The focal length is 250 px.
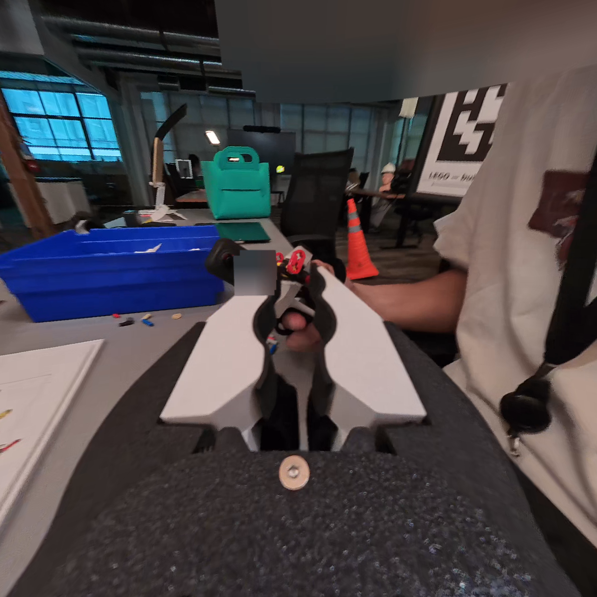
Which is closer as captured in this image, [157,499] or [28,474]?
[157,499]

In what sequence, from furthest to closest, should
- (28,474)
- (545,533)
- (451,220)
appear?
(451,220) > (28,474) > (545,533)

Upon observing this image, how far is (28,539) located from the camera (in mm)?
156

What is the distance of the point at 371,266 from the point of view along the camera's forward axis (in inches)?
94.17

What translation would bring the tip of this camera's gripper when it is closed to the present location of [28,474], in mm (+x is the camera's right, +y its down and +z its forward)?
(-202, 146, 34)

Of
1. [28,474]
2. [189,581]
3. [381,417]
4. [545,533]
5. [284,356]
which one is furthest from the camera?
[284,356]

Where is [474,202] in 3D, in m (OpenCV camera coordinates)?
(0.217, -0.118, 0.308)

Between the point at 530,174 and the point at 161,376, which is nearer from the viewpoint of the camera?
the point at 161,376

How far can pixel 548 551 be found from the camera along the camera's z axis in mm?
43

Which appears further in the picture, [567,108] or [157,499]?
[567,108]

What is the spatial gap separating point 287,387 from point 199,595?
0.788 feet

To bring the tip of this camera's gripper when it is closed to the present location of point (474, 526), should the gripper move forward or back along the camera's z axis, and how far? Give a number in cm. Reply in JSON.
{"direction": "back", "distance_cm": 11.0}

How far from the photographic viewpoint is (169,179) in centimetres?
324.5

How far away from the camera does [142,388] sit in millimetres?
70

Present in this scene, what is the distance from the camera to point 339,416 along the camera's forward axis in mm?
71

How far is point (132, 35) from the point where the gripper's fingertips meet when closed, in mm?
5919

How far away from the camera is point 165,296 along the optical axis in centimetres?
41.0

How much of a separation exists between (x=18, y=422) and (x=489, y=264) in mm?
496

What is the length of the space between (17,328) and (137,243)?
0.245m

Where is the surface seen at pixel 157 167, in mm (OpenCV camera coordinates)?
(-734, -682, 1306)

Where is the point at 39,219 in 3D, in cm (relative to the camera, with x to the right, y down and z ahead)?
(-349.7, -107.2, 338.0)

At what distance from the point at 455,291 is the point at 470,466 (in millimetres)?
362

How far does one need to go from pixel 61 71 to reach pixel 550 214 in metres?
6.875

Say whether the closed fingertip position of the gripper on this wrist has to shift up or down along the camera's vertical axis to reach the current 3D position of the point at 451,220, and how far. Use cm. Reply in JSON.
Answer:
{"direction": "up", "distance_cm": 9.6}

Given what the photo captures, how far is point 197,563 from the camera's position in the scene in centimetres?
3.9

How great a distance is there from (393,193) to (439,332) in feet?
11.148

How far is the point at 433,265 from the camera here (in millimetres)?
2887
